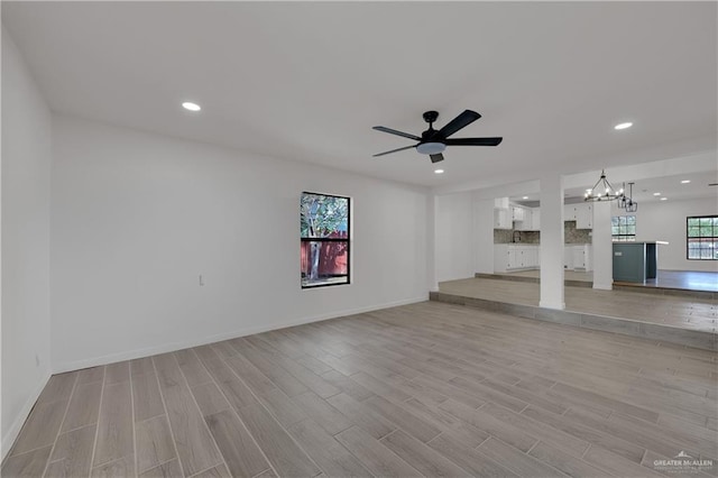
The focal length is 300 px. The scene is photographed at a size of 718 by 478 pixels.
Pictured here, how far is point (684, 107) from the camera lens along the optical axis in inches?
114

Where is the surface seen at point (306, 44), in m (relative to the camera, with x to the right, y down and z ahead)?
(-0.35, -1.29, 1.98)

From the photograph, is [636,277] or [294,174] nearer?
[294,174]

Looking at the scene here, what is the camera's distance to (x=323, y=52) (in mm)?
2062

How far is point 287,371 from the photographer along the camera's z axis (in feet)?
9.74

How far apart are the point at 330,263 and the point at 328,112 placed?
9.23 feet

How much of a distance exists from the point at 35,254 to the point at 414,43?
3442 mm

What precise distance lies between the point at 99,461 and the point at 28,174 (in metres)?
2.16

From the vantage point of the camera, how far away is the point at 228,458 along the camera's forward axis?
178cm

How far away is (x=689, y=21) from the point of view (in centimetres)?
179

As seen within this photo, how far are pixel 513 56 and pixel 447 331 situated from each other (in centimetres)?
345

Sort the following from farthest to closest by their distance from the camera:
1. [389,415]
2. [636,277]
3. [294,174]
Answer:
[636,277]
[294,174]
[389,415]

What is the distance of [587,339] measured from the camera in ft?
12.9

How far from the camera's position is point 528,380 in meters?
2.75

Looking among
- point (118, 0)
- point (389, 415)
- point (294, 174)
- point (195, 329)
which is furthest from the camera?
point (294, 174)

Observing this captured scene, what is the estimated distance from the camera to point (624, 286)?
22.3 feet

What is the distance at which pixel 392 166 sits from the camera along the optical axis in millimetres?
5008

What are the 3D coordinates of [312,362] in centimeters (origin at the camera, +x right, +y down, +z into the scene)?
(-50, 132, 320)

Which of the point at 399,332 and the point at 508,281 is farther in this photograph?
the point at 508,281

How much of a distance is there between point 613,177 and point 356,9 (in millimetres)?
6319

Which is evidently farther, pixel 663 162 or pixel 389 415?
pixel 663 162

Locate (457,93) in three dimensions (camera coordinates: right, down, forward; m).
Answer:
(0.84, -1.25, 2.58)

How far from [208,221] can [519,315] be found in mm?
5149
